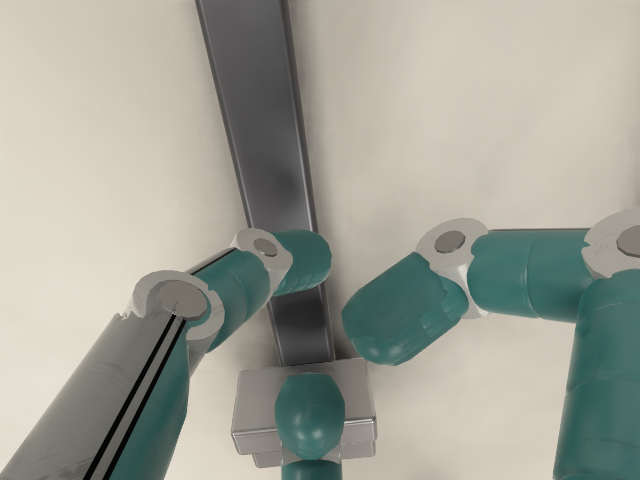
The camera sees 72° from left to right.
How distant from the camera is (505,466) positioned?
0.260m

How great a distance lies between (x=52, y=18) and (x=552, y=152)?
161 mm

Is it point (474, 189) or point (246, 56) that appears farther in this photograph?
point (474, 189)

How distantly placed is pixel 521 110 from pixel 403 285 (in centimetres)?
8.8

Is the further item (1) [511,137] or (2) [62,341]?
(2) [62,341]

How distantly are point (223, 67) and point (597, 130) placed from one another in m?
0.124

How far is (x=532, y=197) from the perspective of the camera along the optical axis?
0.161 meters

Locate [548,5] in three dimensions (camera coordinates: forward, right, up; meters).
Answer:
(0.126, 0.066, 0.068)

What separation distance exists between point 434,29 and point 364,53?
0.070 feet

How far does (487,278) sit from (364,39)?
3.25 inches

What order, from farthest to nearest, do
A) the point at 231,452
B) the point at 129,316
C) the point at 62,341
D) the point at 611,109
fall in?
the point at 231,452 > the point at 62,341 > the point at 611,109 > the point at 129,316

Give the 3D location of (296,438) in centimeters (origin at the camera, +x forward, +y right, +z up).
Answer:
(10.6, -0.6, -4.8)

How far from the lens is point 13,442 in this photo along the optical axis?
22.7cm

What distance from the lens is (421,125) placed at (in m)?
0.144

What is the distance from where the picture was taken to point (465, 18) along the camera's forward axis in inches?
5.00

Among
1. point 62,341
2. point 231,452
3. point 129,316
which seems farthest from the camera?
point 231,452

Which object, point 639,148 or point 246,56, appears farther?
point 639,148

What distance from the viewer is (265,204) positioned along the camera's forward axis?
0.148 metres

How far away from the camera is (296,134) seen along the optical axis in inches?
5.34

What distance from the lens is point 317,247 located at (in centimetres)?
12.5

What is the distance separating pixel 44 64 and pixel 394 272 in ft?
0.390

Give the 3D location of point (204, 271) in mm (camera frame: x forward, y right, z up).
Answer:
(93, -25, -7)

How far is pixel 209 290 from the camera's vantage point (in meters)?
0.088
